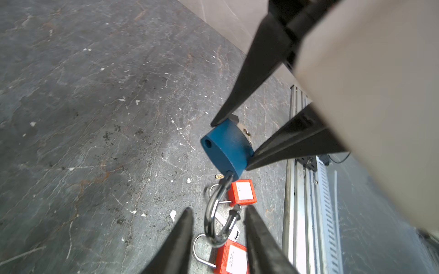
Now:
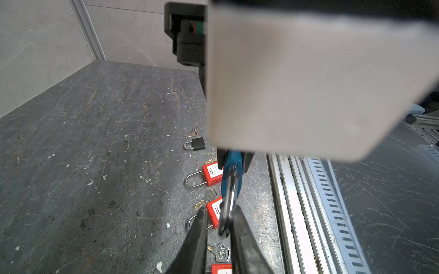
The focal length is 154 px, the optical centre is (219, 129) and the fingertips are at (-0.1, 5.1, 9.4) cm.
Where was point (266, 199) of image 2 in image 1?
[278, 203]
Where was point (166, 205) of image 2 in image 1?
[191, 161]
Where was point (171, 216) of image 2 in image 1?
[193, 174]
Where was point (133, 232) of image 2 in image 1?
[154, 170]
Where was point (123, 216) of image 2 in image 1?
[148, 150]
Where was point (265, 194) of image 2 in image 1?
[278, 198]
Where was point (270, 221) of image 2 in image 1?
[278, 224]
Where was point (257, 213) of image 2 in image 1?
[268, 211]
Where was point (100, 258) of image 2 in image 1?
[118, 178]
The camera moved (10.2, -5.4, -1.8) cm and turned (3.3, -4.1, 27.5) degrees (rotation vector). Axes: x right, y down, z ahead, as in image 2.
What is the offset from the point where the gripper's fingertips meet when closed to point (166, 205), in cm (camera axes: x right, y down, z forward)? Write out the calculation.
Same point in image 1: (191, 161)
Lens distortion: small
With the camera's turn undone = (191, 161) rotated by (-3.3, 4.1, -27.5) degrees = (222, 177)
Shift in x = 222 - 166 = 56 px
Pixels from centre = 222 - 219 = 3 px
Depth = (focal length * move right - pixels from centre * move ahead) / shift = (154 * 10.2 - 3 * (-1.8)) / 56 = (1570.8 - (-5.4)) / 56 = 1576.2 / 56 = 28.1 cm
Right of the camera: about -9.6 cm
Down from the camera: about 13.0 cm
Offset = (right, down, depth) - fingertips = (-9.6, 13.0, 28.1) - (-0.1, 5.1, 9.4) = (-9.5, 7.9, 18.7) cm
If I closed now, would that point be between the fingertips? no
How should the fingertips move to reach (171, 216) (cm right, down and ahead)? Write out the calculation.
Same point in image 1: (193, 174)
Lens distortion: small
With the camera's turn undone = (193, 174) rotated by (-3.3, 4.1, -27.5) degrees = (229, 188)
Shift in x = 229 - 171 = 58 px
Pixels from centre = 229 - 219 = 10 px
Depth = (focal length * move right - pixels from centre * move ahead) / shift = (154 * 10.2 - 10 * (-1.8)) / 58 = (1570.8 - (-18)) / 58 = 1588.8 / 58 = 27.4 cm
Right of the camera: about -8.5 cm
Down from the camera: about 14.5 cm
Offset = (right, down, depth) - fingertips = (-8.5, 14.5, 27.4) - (-0.1, 5.1, 9.4) = (-8.4, 9.4, 18.0) cm
If I closed now, would that point be between the fingertips? no
